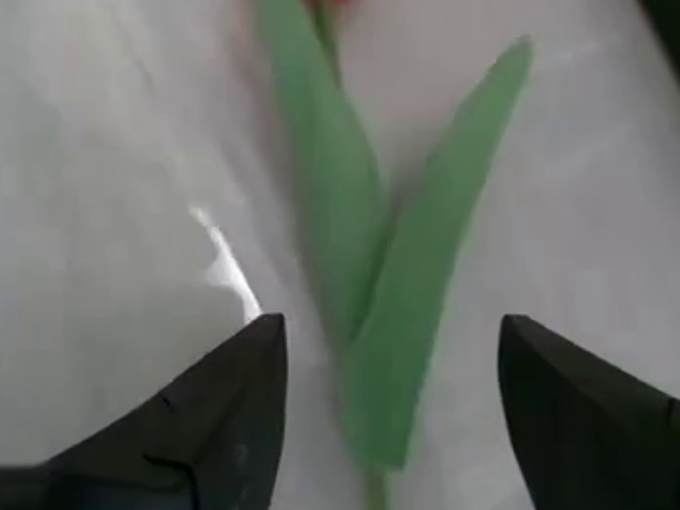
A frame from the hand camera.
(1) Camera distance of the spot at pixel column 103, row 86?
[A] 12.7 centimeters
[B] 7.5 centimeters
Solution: [A] 12.7 centimeters
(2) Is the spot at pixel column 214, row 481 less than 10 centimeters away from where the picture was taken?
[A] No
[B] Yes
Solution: [B] Yes
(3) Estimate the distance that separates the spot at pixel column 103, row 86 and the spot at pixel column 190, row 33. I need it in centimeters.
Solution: 2.2 centimeters
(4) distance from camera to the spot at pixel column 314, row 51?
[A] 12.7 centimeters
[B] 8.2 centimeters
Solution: [A] 12.7 centimeters
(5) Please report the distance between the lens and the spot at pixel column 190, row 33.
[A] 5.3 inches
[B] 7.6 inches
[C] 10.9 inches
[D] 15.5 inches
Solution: [A] 5.3 inches
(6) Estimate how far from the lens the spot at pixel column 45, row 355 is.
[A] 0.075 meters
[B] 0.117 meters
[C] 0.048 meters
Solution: [B] 0.117 meters
